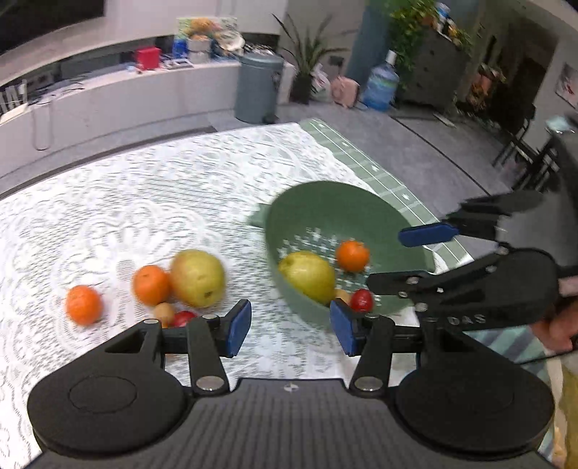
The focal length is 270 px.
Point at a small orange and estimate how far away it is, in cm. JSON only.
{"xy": [151, 282], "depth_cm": 25.5}
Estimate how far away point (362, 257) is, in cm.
33.6
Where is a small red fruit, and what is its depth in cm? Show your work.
Location: (362, 300)
Edges: (350, 300), (373, 300)
Size in the image = 373 − 350 = 23 px
True size ≈ 2.6 cm
Depth = focal length × true size / size in the image = 270 × 2.6 / 23 = 30.5 cm
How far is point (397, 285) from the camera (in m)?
0.17
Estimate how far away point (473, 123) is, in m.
3.24
